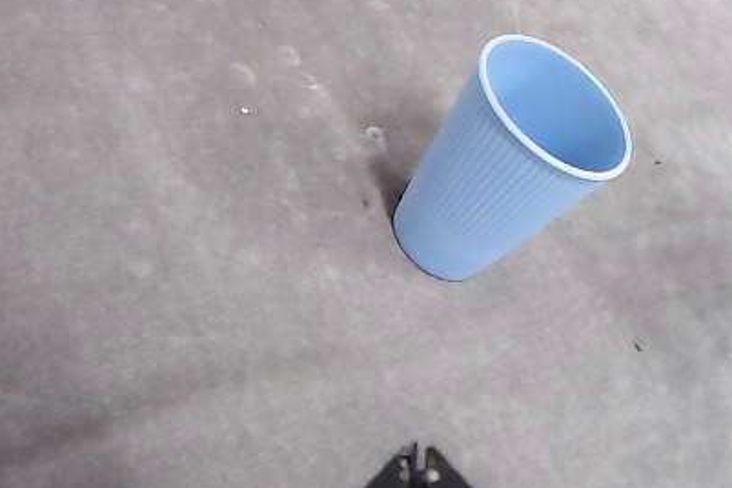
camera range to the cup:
35.7 cm
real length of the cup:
12.0 cm
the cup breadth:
6.8 cm
